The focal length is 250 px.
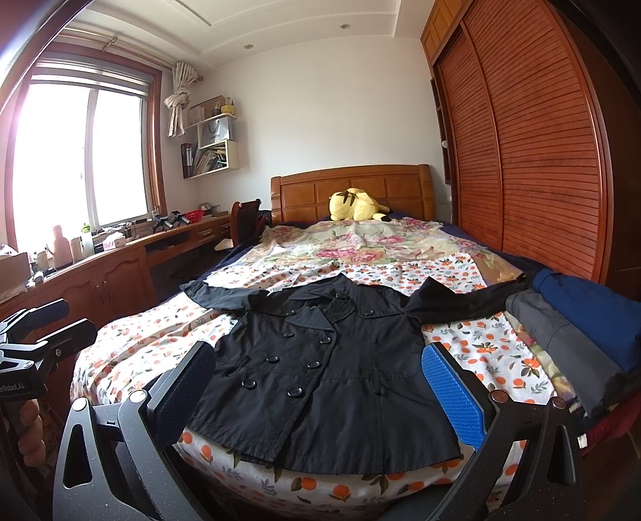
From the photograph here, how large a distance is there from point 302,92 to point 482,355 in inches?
94.45

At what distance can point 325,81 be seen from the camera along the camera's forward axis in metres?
1.848

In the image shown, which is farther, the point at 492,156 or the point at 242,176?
the point at 242,176

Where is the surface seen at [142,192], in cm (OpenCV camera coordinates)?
(-150.2, -64.9, 167.2)

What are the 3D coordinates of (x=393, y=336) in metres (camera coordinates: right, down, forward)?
(0.140, 0.128, 0.462)

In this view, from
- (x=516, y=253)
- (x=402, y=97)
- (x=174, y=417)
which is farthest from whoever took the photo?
(x=402, y=97)

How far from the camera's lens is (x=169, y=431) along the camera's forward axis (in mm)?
65

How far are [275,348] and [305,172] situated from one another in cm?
189.0

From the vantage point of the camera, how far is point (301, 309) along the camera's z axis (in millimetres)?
602

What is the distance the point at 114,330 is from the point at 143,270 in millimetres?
850

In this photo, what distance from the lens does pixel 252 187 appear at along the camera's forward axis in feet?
7.305

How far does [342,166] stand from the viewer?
2048mm

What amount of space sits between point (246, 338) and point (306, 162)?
1930 millimetres

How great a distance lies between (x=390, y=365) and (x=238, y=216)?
4.497 ft

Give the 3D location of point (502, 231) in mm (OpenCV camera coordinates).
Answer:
(925, -193, 1040)

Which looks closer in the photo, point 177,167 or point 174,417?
point 174,417

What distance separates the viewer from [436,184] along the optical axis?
193.7cm

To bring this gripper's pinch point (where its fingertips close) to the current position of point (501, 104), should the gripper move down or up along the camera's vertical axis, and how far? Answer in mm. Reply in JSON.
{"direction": "up", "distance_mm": 814}

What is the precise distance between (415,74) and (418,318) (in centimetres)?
232.3

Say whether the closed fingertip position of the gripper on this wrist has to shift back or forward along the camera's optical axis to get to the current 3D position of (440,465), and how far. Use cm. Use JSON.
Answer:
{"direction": "forward", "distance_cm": 7.6}

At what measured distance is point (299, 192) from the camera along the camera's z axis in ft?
6.897

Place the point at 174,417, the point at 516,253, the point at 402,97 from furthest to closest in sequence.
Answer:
the point at 402,97, the point at 516,253, the point at 174,417

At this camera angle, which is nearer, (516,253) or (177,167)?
(516,253)

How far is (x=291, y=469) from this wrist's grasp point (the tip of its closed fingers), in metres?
0.221

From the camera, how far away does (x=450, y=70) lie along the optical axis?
1.172m

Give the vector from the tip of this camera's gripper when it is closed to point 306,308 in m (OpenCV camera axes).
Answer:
(-0.035, 0.056, 0.472)

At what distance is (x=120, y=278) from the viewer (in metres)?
1.014
